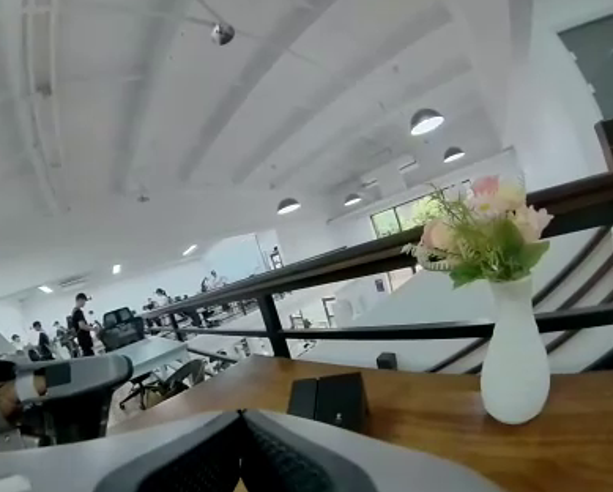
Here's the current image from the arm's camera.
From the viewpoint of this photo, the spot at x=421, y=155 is 5.93 m away.
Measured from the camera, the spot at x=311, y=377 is 0.64 m away.
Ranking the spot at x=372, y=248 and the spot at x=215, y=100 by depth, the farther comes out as the spot at x=215, y=100.
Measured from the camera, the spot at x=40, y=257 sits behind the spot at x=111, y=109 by 0.46 m.
